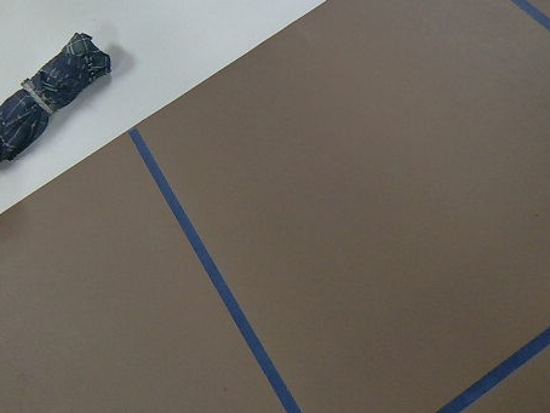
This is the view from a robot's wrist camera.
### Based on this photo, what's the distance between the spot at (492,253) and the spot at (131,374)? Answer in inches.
Somewhere around 12.8in.

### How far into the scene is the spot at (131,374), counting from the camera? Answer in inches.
19.9in.

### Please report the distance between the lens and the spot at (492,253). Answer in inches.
About 18.2in from the camera.

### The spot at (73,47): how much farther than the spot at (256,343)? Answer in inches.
It's 10.3in deeper.

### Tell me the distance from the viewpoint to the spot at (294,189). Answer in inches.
Estimated at 21.0in.

